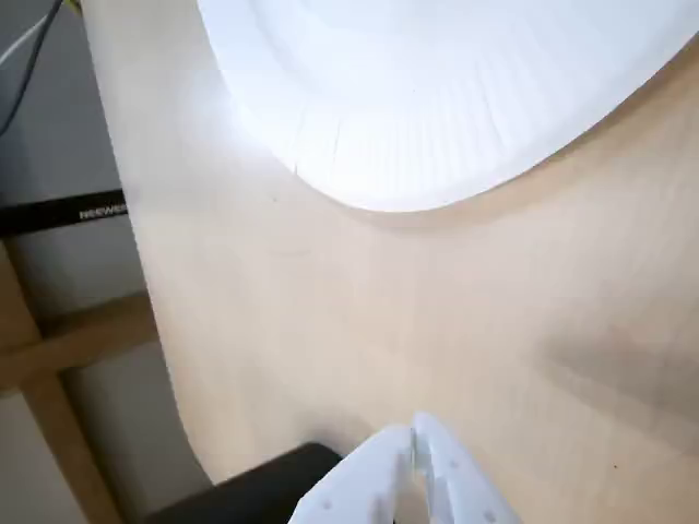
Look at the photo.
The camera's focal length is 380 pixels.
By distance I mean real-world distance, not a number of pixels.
- Euclidean pixel x=424, y=404–pixel x=455, y=421: 1.4 cm
- pixel x=455, y=421 depth (from camera): 15.1 cm
- pixel x=424, y=404 observed depth: 16.0 cm
